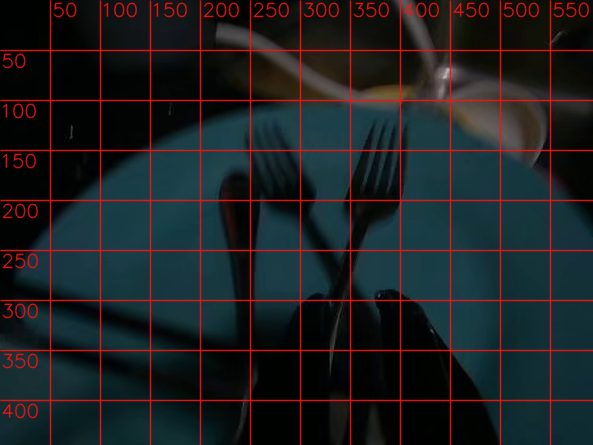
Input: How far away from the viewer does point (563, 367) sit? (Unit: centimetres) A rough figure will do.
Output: 12
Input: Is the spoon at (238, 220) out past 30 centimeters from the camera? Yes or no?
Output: No.
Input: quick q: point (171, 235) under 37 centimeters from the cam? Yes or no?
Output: Yes.
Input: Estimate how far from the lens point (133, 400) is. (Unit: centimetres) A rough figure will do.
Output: 14
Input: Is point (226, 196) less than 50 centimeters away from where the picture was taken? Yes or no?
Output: Yes.
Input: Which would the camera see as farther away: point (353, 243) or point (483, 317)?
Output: point (353, 243)
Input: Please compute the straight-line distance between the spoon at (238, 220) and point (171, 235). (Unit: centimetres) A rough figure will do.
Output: 3
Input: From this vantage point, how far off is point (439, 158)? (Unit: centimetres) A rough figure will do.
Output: 20
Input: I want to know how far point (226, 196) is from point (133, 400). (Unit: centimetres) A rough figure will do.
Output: 10
